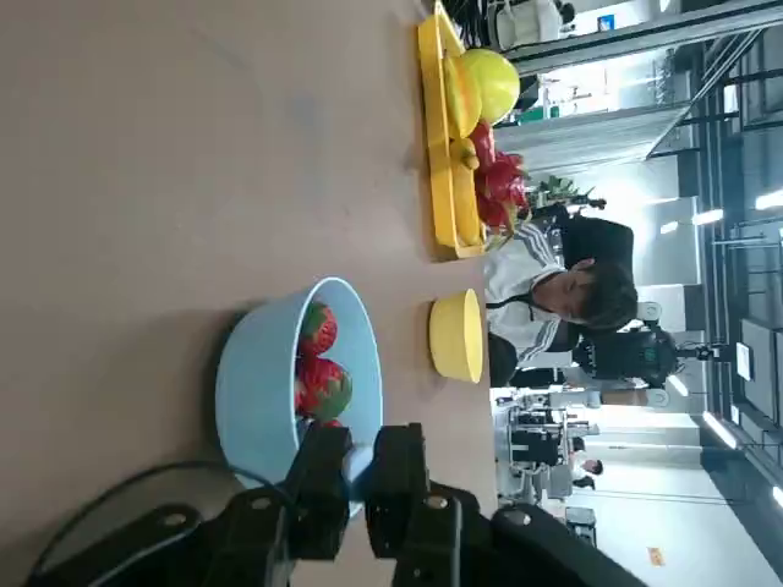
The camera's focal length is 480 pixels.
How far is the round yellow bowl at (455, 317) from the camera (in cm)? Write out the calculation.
Actual span ≈ 10.1 cm
Edge pixels: (456, 294), (456, 378)
Apparent span = 378 − 294 = 84 px
Depth = focal length × actual span ÷ apparent span = 480 × 10.1 ÷ 84 = 57.7 cm
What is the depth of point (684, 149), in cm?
589.4
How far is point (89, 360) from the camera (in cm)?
16.5
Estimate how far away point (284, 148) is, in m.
0.293
